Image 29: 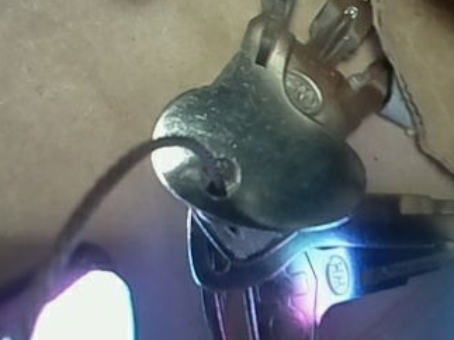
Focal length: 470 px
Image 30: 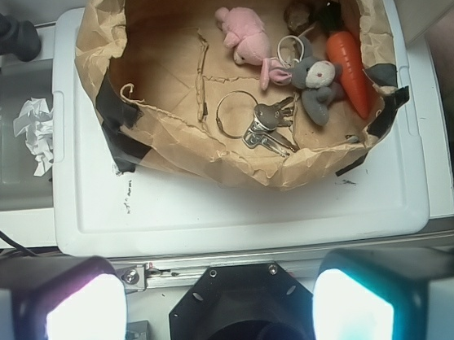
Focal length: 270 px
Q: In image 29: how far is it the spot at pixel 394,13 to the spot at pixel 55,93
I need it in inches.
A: 2
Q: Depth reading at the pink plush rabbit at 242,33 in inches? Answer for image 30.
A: 11
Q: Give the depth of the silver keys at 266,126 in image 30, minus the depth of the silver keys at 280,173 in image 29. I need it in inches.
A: 9
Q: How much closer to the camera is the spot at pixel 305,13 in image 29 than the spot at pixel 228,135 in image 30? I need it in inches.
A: 9
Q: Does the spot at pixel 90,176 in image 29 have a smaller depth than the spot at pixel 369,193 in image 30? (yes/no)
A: yes
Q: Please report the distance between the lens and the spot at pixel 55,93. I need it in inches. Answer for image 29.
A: 3
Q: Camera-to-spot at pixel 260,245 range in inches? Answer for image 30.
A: 11
